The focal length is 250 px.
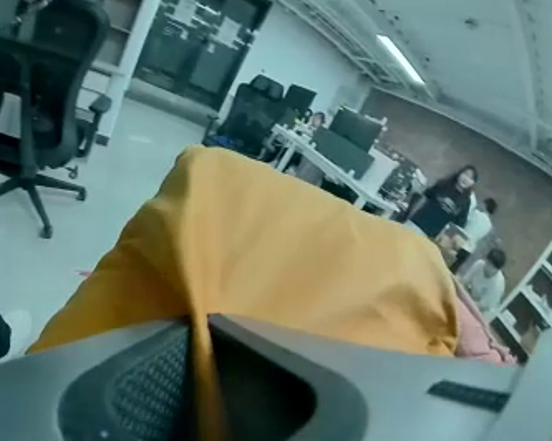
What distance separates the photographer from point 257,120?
222.7cm

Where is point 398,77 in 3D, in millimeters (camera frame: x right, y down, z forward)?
(2573, -2706, 4578)

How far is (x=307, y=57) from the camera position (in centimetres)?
447.8

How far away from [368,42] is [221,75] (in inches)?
107.15

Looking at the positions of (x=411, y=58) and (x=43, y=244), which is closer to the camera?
(x=43, y=244)

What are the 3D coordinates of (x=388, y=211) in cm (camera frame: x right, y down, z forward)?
(107.9, -7.4, 245.3)

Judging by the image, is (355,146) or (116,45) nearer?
(116,45)

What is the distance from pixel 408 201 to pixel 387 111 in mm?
2812

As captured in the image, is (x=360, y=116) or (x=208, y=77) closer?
(x=360, y=116)

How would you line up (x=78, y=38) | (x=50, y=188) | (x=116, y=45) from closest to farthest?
(x=78, y=38) < (x=50, y=188) < (x=116, y=45)

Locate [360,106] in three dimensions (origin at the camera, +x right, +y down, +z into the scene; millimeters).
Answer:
(2081, -2577, 5706)

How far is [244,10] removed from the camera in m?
3.569

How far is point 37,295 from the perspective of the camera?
2.153ft

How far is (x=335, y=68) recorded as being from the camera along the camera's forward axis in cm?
489.0

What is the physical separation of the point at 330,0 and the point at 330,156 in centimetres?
286.6

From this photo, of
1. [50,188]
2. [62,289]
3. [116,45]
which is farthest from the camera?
[116,45]

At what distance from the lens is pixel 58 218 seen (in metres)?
0.959

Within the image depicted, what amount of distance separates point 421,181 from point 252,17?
12.398ft

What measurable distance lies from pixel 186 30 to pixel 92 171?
11.441 feet

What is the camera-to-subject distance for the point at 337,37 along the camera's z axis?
4.208 metres

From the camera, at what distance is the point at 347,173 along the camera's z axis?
2324 mm

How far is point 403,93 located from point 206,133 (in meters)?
4.758

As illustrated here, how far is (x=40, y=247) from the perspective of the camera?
2.568 ft
